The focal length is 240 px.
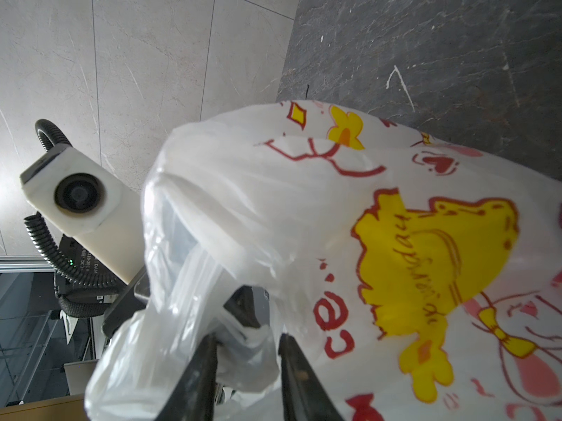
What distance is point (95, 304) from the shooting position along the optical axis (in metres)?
0.19

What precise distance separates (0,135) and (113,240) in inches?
26.24

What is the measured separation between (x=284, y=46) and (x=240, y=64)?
13.0 centimetres

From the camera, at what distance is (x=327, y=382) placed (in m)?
0.11

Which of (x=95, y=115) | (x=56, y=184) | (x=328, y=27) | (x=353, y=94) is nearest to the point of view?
(x=56, y=184)

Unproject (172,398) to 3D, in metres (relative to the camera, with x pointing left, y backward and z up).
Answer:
(0.029, -0.060, -0.047)

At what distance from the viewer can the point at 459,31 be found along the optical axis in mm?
257

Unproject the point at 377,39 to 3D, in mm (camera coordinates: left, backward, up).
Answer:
(-128, -342, 217)

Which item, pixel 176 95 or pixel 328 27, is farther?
pixel 176 95

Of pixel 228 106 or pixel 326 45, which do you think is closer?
pixel 326 45

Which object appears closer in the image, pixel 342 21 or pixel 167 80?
pixel 342 21

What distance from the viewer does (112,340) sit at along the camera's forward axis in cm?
8.9

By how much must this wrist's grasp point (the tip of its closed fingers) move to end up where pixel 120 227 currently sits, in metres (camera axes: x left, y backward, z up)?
(0.084, -0.036, 0.041)

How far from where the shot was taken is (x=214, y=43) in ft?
1.85

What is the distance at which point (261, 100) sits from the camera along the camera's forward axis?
2.194ft

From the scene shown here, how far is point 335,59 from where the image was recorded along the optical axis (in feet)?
1.37

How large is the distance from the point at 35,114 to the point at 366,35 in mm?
696

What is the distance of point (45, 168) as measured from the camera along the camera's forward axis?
4.06 inches

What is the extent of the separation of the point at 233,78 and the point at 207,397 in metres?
0.67

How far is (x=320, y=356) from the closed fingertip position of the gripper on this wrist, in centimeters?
3.9

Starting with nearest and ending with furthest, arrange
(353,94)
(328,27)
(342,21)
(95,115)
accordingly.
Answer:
(353,94)
(342,21)
(328,27)
(95,115)

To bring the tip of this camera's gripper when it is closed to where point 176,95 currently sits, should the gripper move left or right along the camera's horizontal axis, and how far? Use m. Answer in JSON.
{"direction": "left", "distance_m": 0.258}

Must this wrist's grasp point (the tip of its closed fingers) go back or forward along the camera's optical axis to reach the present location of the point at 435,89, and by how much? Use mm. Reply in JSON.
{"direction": "forward", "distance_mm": 180}

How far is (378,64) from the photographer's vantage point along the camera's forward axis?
13.39 inches

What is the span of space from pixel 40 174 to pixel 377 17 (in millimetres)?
415

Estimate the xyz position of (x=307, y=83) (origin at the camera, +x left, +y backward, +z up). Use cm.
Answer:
(-4.9, -48.8, 24.0)

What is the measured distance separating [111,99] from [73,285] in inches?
20.67
